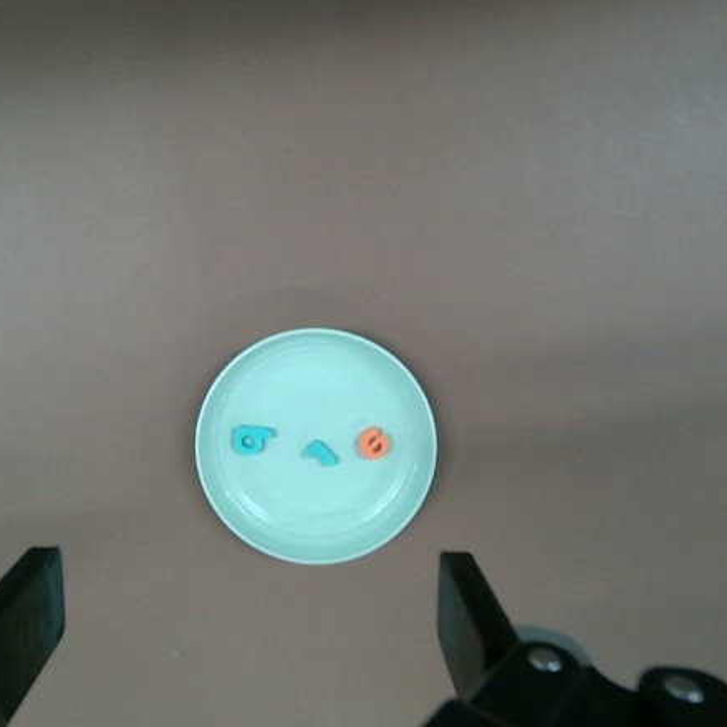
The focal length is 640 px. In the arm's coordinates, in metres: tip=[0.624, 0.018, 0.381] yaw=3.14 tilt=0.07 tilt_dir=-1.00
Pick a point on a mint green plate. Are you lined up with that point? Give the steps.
Mint green plate: pixel (315, 386)
Going straight down, the gripper lands at: (300, 378)
Offset right in the image ≈ 0.012 m
Offset up in the image ≈ -0.008 m
Image right, in the arm's axes = (cos(yaw), sin(yaw)) = (cos(3.14), sin(3.14)) = (-1.000, 0.002)
Image up, in the arm's axes = (-sin(yaw), cos(yaw)) = (-0.002, -1.000)
Move = offset right · image right + offset up · image up = 0.012 · (-1.000, 0.002) + (-0.008) · (-0.002, -1.000) = (-0.012, 0.008) m
New position = tip + move = (0.624, 0.018) + (-0.012, 0.008) = (0.612, 0.026) m
Length of the move = √((-0.012)² + 0.008²) = 0.014 m
Lined up (within 0.02 m)? 0.014 < 0.02, so yes
